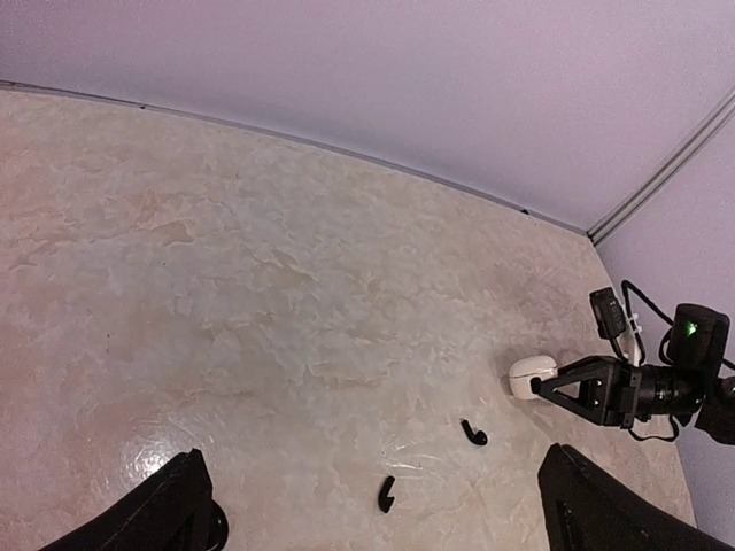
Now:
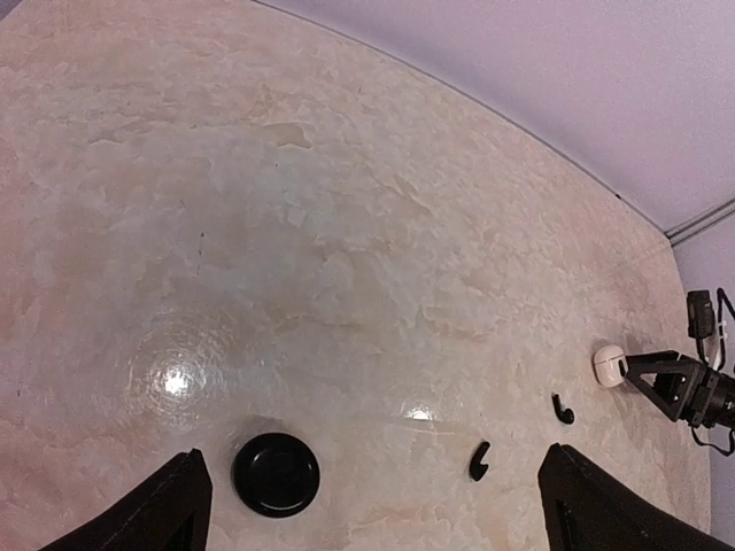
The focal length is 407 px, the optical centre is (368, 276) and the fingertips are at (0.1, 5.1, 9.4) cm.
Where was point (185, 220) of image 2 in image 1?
[93, 325]
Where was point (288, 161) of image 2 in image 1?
[174, 257]
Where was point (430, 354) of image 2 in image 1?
[321, 406]
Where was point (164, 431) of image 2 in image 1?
[100, 500]
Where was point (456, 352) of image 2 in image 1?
[348, 401]
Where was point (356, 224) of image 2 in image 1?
[239, 303]
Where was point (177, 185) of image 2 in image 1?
[83, 295]
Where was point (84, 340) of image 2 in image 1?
[28, 434]
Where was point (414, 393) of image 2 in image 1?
[310, 443]
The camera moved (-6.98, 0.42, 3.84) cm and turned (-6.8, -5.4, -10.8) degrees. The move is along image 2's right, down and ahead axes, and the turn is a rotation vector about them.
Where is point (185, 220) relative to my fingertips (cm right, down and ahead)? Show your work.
Same point in image 1: (93, 325)
Lens distortion: too large to triangulate
Estimated depth: about 24.9 cm
Right of the camera: about -12.1 cm
Down from the camera: about -3.7 cm
Offset = (right, down, depth) - fingertips = (-12.1, -3.7, 24.9) - (0.1, 5.1, 9.4) = (-12.2, -8.8, 15.5) cm
Between the fingers? no
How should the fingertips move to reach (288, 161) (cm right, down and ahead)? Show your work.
Same point in image 1: (174, 257)
Lens distortion: too large to triangulate
Estimated depth: about 30.8 cm
Right of the camera: about -6.3 cm
Down from the camera: about -9.1 cm
Offset = (right, down, depth) - fingertips = (-6.3, -9.1, 30.8) - (0.1, 5.1, 9.4) = (-6.4, -14.2, 21.4) cm
Between the fingers? no
